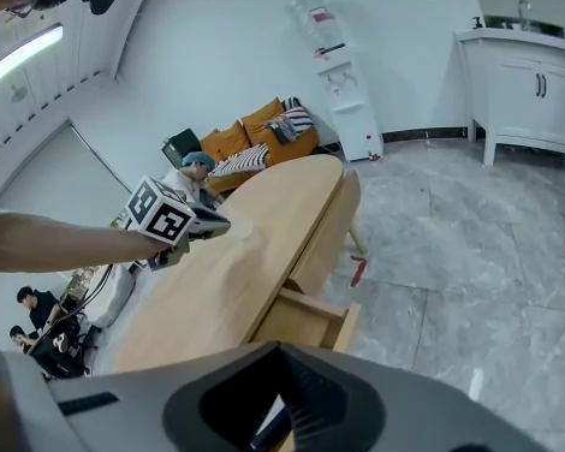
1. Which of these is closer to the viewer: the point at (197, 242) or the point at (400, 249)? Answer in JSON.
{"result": "point at (197, 242)"}
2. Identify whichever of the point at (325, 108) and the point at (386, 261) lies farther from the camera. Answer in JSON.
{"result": "point at (325, 108)"}
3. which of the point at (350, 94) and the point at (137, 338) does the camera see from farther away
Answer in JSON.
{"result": "point at (350, 94)"}
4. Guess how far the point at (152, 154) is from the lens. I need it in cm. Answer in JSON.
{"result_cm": 248.8}
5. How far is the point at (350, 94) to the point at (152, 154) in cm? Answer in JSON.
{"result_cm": 286.5}
